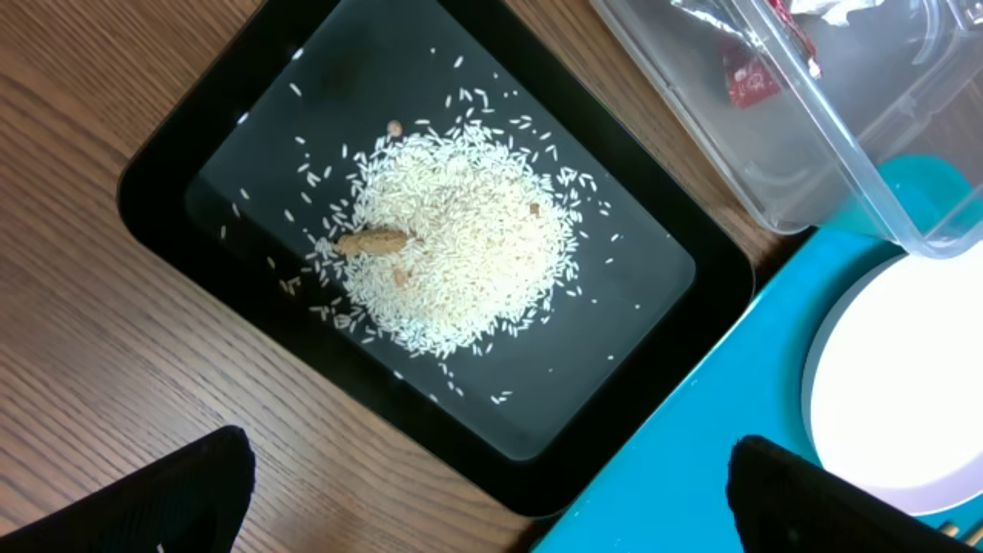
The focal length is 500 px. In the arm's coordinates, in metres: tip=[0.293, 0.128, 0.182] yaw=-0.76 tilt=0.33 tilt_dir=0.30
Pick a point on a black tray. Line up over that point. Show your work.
Black tray: at (530, 447)
Where the gripper would land: (436, 283)
Error right in the picture ≈ 0.057 m
Error up in the picture ≈ -0.105 m
Picture right, in the arm's axes = (cos(yaw), sin(yaw)) = (cos(-0.76), sin(-0.76)) = (0.725, -0.689)
Picture up, in the arm's axes = (-sin(yaw), cos(yaw)) = (0.689, 0.725)
Move = error right × picture right + error up × picture up = 0.057 × (0.725, -0.689) + (-0.105) × (0.689, 0.725) = (-0.031, -0.115) m
Target = tip + move = (0.293, 0.128) + (-0.031, -0.115) = (0.262, 0.013) m
Distance to move = √((-0.031)² + (-0.115)²) = 0.119 m
Already lined up (within 0.02 m)? 0.119 ≥ 0.02, so no
